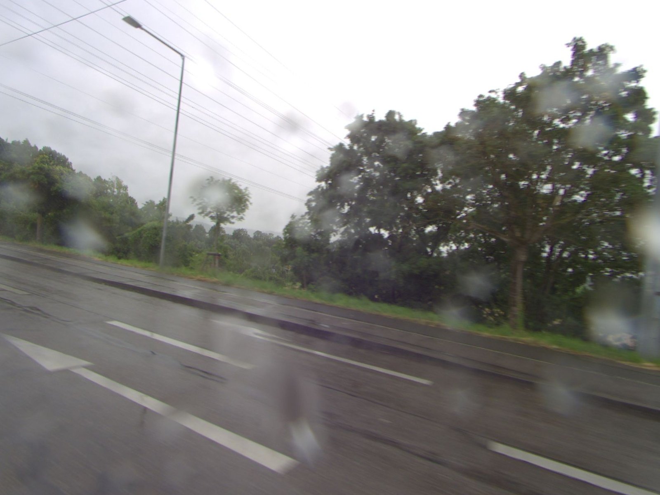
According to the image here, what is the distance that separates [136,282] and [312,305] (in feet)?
18.0

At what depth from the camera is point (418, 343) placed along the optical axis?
327 inches

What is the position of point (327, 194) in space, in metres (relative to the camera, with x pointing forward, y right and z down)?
(17.58, -0.13, -2.19)

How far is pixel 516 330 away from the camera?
10.2 m

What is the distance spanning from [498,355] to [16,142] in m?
72.3

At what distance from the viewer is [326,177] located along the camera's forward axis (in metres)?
18.9

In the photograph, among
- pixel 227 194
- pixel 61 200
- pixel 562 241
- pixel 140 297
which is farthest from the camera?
pixel 61 200

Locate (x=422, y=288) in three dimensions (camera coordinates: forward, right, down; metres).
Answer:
(16.18, 3.61, 1.54)

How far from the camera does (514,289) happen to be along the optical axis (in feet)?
34.0

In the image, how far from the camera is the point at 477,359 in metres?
7.59

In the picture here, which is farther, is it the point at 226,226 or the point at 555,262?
the point at 226,226

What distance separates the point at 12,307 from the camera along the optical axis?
22.5 feet

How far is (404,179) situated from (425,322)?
5.78 meters

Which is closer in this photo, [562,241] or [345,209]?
[562,241]

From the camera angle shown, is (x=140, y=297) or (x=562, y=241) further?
(x=562, y=241)

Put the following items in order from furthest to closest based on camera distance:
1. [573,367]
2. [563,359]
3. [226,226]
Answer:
[226,226]
[563,359]
[573,367]

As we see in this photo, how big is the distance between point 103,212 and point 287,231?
14057mm

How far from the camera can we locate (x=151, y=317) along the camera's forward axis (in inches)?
308

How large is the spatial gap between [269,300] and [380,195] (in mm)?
8187

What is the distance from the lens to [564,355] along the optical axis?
894 centimetres

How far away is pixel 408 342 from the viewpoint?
8236 millimetres

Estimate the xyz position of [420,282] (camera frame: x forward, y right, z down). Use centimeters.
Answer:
(1629, 355, 133)

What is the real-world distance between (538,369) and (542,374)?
0.19 meters
